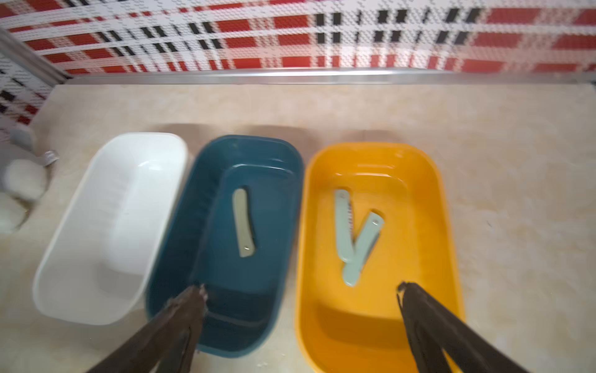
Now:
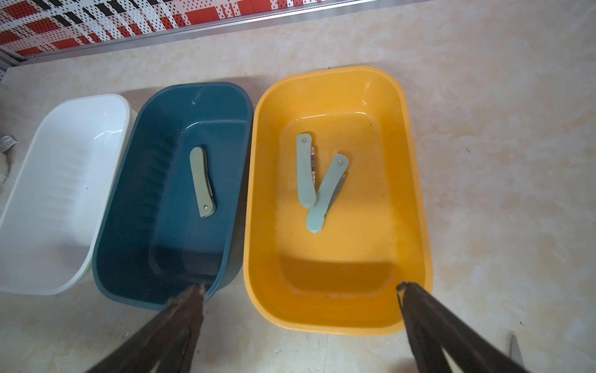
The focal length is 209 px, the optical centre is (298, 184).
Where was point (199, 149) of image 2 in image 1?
[242, 191]
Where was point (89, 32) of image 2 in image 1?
[139, 63]
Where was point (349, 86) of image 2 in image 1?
[389, 157]
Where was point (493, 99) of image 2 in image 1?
[510, 180]
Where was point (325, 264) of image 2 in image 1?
[359, 317]
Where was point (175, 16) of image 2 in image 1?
[222, 60]
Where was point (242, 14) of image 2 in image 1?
[283, 67]
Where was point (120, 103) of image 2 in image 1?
[178, 144]
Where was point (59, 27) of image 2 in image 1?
[112, 56]
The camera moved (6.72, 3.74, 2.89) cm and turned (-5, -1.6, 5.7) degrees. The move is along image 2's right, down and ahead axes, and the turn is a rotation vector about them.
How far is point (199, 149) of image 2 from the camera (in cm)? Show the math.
Match in image 1: (242, 191)
Lens distortion: small
Corrected for the turn = (242, 191) rotated by (5, 1.6, -5.7) degrees = (248, 178)
Disparity in x = 248 − 199 = 49 px
Pixels from centre = 248 − 298 = -50 px
Depth = (focal length × move right − pixels from centre × move ahead) ÷ disparity = (209 × 6.72 − (-50) × 2.89) ÷ 49 = (1404.48 − (-144.5)) ÷ 49 = 1548.98 ÷ 49 = 31.6 cm
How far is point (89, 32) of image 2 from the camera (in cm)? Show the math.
Match in image 1: (139, 63)
Lens distortion: small, but non-square pixels can throw off triangulation
Estimated depth ≈ 47.1 cm
